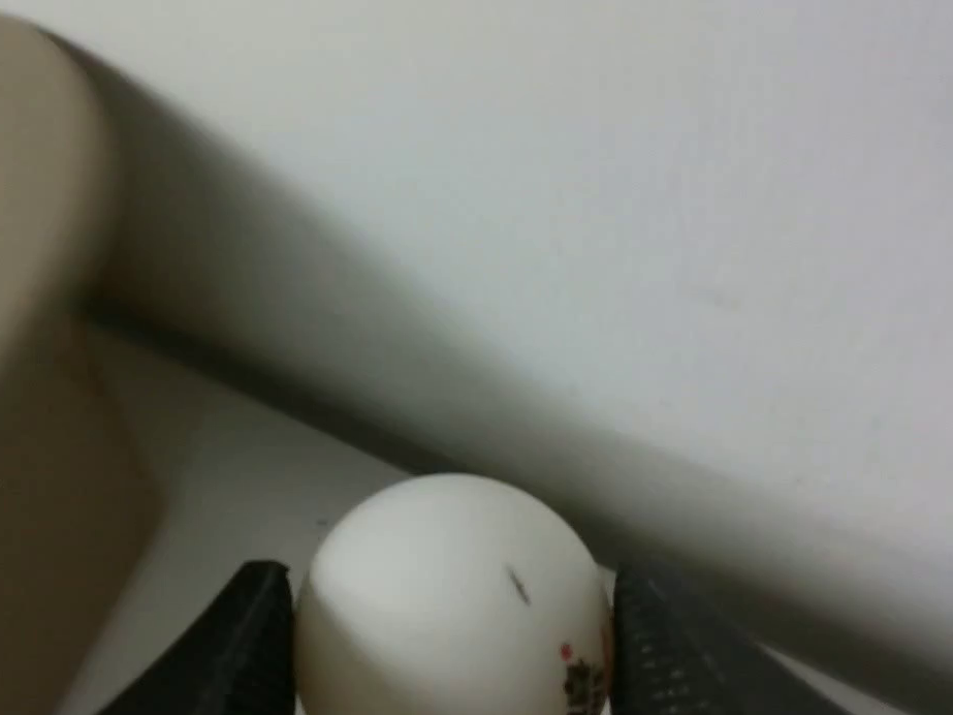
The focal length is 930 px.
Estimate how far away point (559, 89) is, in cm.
10.0
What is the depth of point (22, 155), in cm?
11.7
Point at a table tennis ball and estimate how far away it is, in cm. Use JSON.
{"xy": [453, 628], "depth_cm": 9.9}
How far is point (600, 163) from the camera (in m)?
0.107
